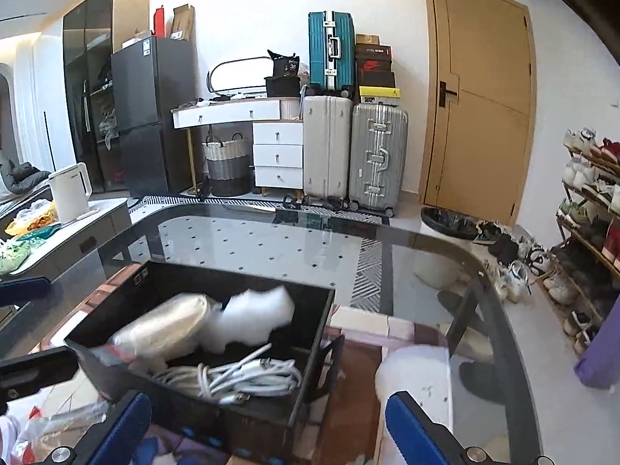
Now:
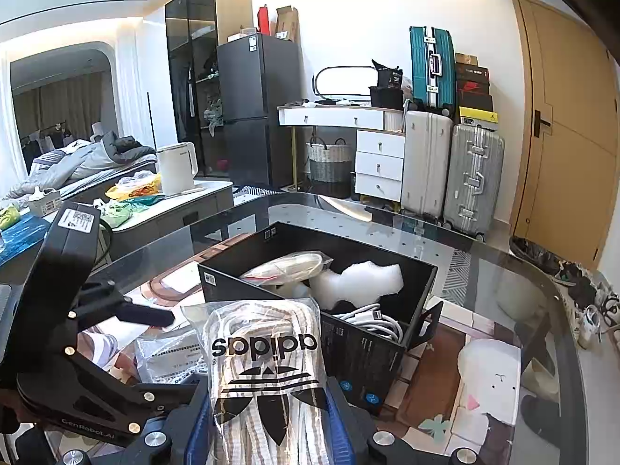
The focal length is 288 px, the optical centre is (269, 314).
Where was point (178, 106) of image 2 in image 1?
[74, 122]
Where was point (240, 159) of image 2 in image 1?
[136, 169]
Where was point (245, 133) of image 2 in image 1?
[140, 142]
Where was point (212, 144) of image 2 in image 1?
[108, 157]
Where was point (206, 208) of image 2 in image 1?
[102, 231]
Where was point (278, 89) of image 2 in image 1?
[172, 92]
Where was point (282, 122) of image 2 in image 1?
[176, 125]
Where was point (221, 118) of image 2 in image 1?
[115, 130]
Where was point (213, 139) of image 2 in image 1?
[109, 152]
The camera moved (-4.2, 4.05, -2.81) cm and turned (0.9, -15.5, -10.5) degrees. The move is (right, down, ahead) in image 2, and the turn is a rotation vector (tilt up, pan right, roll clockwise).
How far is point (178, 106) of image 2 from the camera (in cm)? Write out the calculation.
Match in image 1: (74, 122)
Lens distortion: too large to triangulate
Depth by eye: about 234.4 cm
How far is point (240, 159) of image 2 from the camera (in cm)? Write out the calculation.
Match in image 1: (136, 169)
Lens distortion: too large to triangulate
Depth by eye: about 230.1 cm
